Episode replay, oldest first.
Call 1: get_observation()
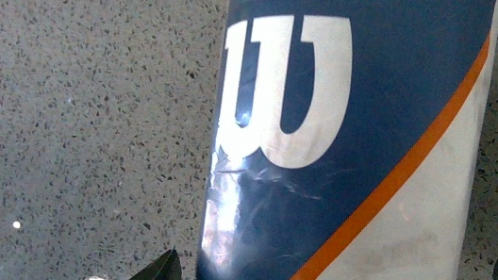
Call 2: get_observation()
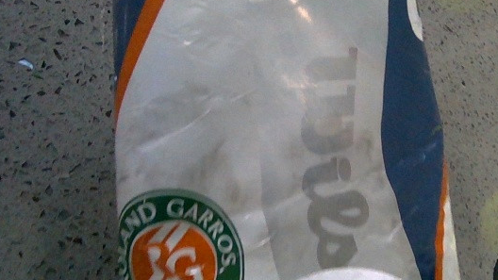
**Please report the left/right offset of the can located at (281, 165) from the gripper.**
Left 1.1 cm

